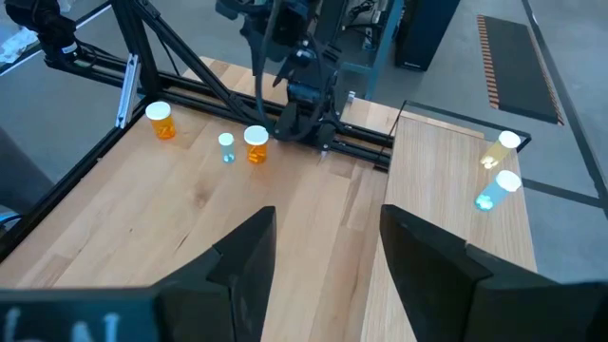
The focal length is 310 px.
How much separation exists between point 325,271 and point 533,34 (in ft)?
12.019

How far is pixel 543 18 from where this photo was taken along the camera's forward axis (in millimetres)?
3269

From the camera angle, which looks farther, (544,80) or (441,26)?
(544,80)

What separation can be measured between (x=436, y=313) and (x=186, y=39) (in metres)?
2.483

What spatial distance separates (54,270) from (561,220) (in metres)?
2.152

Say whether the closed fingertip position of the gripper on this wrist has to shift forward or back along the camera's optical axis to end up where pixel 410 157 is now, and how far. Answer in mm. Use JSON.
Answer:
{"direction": "forward", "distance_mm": 359}

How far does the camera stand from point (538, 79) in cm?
246.1

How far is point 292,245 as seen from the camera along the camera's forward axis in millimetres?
515

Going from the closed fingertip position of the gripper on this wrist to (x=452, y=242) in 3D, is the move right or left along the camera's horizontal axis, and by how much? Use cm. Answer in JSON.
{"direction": "right", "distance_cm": 2.8}

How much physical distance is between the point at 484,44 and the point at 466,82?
0.742m

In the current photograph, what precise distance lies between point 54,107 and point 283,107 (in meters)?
1.653

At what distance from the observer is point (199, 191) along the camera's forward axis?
1.841ft

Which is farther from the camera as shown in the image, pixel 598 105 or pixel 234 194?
pixel 598 105

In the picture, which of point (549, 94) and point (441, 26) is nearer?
point (441, 26)

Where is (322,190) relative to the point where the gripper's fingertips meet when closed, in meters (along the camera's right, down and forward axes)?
(0.028, 0.026, 0.482)

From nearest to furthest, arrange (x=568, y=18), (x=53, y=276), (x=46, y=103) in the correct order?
(x=53, y=276) < (x=46, y=103) < (x=568, y=18)

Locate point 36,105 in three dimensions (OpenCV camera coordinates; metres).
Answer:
(-1.458, -0.337, 1.661)

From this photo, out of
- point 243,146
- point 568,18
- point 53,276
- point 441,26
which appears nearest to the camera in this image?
point 53,276

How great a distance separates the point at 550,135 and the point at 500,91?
47.1 centimetres

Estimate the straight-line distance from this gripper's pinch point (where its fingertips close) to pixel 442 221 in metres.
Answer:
0.346

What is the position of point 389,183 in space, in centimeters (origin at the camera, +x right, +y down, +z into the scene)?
(12.3, 2.3, 43.4)

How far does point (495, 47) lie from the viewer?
271.4cm

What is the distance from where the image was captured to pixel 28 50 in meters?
1.942

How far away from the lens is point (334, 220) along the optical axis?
55.3 centimetres

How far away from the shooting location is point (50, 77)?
181.9cm

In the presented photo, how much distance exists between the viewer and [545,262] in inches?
57.86

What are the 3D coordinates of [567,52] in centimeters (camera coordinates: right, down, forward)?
(246.8, -106.7, 281.8)
